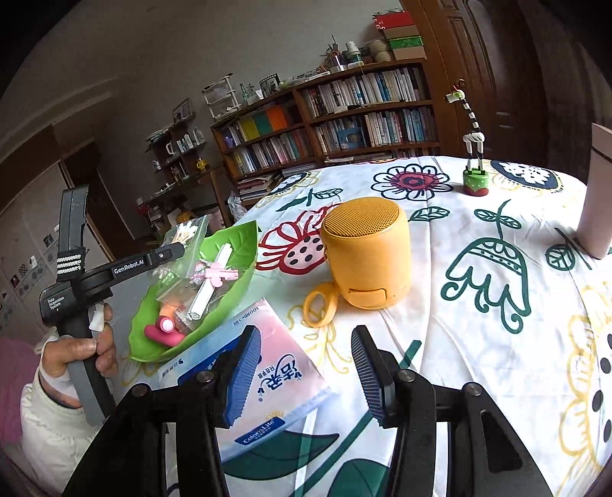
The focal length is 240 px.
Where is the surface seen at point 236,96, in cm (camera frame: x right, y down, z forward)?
(-54.5, -132.0, 138.1)

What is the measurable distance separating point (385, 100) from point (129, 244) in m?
4.869

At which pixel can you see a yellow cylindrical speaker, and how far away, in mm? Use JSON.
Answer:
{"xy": [367, 252], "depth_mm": 158}

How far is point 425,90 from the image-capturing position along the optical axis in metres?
0.896

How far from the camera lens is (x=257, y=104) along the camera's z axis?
1.324 m

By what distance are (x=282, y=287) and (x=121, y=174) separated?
4343 millimetres

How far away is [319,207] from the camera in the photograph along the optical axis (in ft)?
1.288

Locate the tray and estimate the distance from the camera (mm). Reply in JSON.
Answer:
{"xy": [236, 241], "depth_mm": 350}

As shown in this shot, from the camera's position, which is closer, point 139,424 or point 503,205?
point 139,424

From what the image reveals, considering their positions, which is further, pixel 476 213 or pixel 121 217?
pixel 121 217

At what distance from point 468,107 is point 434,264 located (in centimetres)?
23.5

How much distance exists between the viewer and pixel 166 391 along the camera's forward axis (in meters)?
0.067

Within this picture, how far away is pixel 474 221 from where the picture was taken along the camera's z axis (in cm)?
23.7

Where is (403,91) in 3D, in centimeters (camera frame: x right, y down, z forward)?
(54.0, -100.3, 96.1)

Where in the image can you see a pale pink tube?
[597,198]

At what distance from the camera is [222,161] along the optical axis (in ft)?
5.987

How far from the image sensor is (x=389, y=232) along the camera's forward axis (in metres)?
0.153

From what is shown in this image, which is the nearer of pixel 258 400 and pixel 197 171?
pixel 258 400

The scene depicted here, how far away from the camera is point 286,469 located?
0.395 feet

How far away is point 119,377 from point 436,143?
1.566 m
